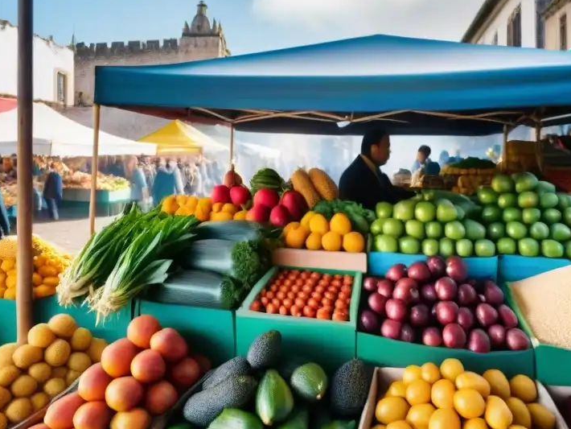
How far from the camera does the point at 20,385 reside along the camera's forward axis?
7.20 feet

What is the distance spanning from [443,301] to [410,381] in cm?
59

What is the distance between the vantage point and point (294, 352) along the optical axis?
248cm

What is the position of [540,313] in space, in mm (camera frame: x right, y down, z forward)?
(1423, 551, 2371)

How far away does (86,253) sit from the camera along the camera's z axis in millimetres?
2907

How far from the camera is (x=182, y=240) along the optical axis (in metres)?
3.05

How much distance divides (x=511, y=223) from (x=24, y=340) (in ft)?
10.4

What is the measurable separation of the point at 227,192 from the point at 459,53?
228 centimetres

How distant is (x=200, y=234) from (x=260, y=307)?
854 mm

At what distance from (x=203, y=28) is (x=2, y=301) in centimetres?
2742

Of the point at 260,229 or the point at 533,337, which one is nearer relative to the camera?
the point at 533,337

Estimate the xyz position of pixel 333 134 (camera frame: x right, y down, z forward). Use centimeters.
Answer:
(79, -129, 723)

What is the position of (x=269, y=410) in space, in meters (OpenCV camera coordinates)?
(-0.06, 0.77, 1.76)

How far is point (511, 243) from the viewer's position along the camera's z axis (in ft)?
9.35

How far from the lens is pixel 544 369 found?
2.08 meters

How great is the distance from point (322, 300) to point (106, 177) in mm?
16895

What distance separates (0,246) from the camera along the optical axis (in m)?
3.75

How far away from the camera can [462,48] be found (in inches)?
130

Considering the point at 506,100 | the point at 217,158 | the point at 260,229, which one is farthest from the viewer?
the point at 217,158

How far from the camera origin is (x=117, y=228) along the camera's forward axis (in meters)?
3.09

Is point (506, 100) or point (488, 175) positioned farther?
point (488, 175)

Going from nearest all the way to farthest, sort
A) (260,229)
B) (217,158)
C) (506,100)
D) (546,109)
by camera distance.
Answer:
(506,100) < (260,229) < (546,109) < (217,158)

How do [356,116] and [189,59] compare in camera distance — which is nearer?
[356,116]
